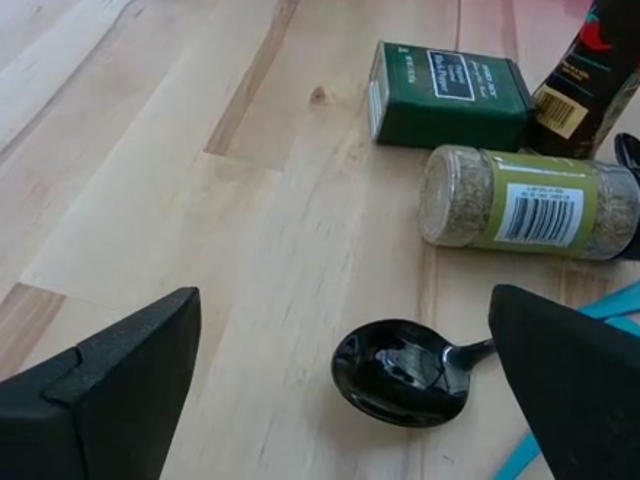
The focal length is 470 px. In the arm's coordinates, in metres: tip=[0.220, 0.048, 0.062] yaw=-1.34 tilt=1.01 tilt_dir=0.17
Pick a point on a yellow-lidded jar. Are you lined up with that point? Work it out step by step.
Yellow-lidded jar: pixel (627, 44)
Going straight down, the gripper lands at: (312, 408)
Error right in the picture ≈ 0.137 m
Error up in the picture ≈ 0.139 m
Picture right, in the arm's axes = (cos(yaw), sin(yaw)) = (cos(-1.34), sin(-1.34)) = (0.229, -0.973)
Picture up, in the arm's axes = (-sin(yaw), cos(yaw)) = (0.973, 0.229)
Move = error right · picture right + error up · picture up = 0.137 · (0.229, -0.973) + 0.139 · (0.973, 0.229) = (0.167, -0.101) m
Goal = tip + move = (0.220, 0.048) + (0.167, -0.101) = (0.387, -0.053) m
Distance to move = √(0.167² + (-0.101)²) = 0.195 m
Lined up (within 0.02 m)? 0.195 ≥ 0.02, so no
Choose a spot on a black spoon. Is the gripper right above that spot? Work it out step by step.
Black spoon: pixel (402, 376)
Going straight down, the gripper lands at: (312, 408)
Error right in the picture ≈ 0.028 m
Error up in the picture ≈ 0.004 m
Picture right, in the arm's axes = (cos(yaw), sin(yaw)) = (cos(-1.34), sin(-1.34)) = (0.229, -0.973)
Picture up, in the arm's axes = (-sin(yaw), cos(yaw)) = (0.973, 0.229)
Move = error right · picture right + error up · picture up = 0.028 · (0.229, -0.973) + 0.004 · (0.973, 0.229) = (0.010, -0.026) m
Goal = tip + move = (0.220, 0.048) + (0.010, -0.026) = (0.230, 0.022) m
Distance to move = √(0.010² + (-0.026)²) = 0.028 m
Lined up (within 0.02 m)? 0.028 ≥ 0.02, so no
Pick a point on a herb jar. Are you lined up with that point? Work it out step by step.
Herb jar: pixel (533, 208)
Going straight down, the gripper lands at: (312, 408)
Error right in the picture ≈ 0.089 m
Error up in the picture ≈ 0.072 m
Picture right, in the arm's axes = (cos(yaw), sin(yaw)) = (cos(-1.34), sin(-1.34)) = (0.229, -0.973)
Picture up, in the arm's axes = (-sin(yaw), cos(yaw)) = (0.973, 0.229)
Move = error right · picture right + error up · picture up = 0.089 · (0.229, -0.973) + 0.072 · (0.973, 0.229) = (0.090, -0.070) m
Goal = tip + move = (0.220, 0.048) + (0.090, -0.070) = (0.310, -0.022) m
Distance to move = √(0.090² + (-0.070)²) = 0.114 m
Lined up (within 0.02 m)? 0.114 ≥ 0.02, so no
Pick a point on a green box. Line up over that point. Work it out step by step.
Green box: pixel (445, 90)
Going straight down, the gripper lands at: (312, 408)
Error right in the picture ≈ 0.069 m
Error up in the picture ≈ 0.154 m
Picture right, in the arm's axes = (cos(yaw), sin(yaw)) = (cos(-1.34), sin(-1.34)) = (0.229, -0.973)
Picture up, in the arm's axes = (-sin(yaw), cos(yaw)) = (0.973, 0.229)
Move = error right · picture right + error up · picture up = 0.069 · (0.229, -0.973) + 0.154 · (0.973, 0.229) = (0.166, -0.032) m
Goal = tip + move = (0.220, 0.048) + (0.166, -0.032) = (0.386, 0.016) m
Distance to move = √(0.166² + (-0.032)²) = 0.169 m
Lined up to begin with (within 0.02 m)? 0.169 ≥ 0.02, so no
